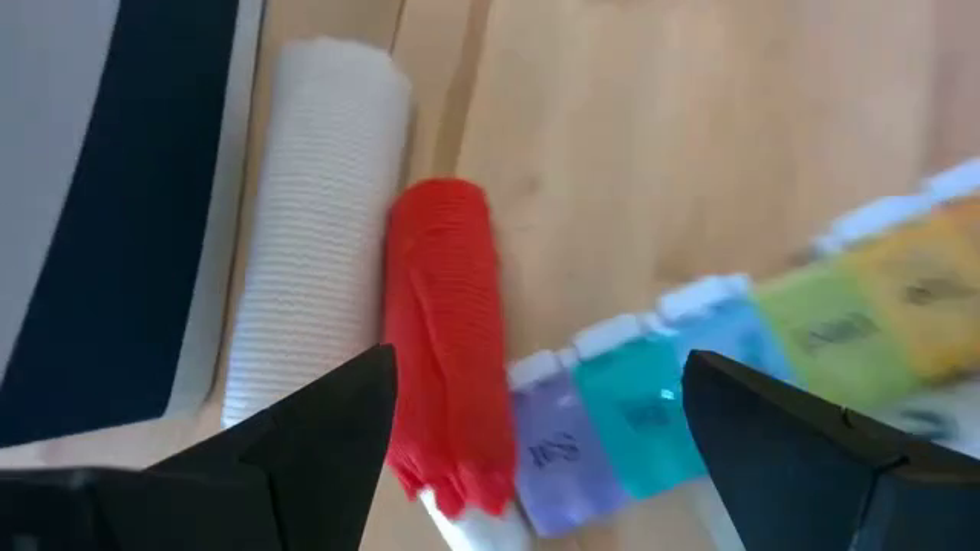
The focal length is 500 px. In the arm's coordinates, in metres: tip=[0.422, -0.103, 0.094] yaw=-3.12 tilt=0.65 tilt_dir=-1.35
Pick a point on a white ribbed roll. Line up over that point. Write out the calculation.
White ribbed roll: pixel (314, 230)
Going straight down, the gripper lands at: (553, 389)
Gap right in the picture ≈ -0.084 m
Gap up in the picture ≈ 0.057 m
Picture right, in the arm's axes = (cos(yaw), sin(yaw)) = (cos(-3.12), sin(-3.12)) = (-1.000, -0.022)
Picture up, in the arm's axes = (-sin(yaw), cos(yaw)) = (0.022, -1.000)
Move = gap right × picture right + gap up × picture up = -0.084 × (-1.000, -0.022) + 0.057 × (0.022, -1.000) = (0.085, -0.055) m
Goal = tip + move = (0.422, -0.103) + (0.085, -0.055) = (0.507, -0.158) m
Distance to move = √(0.085² + (-0.055)²) = 0.101 m
Lined up already (within 0.02 m)? 0.101 ≥ 0.02, so no
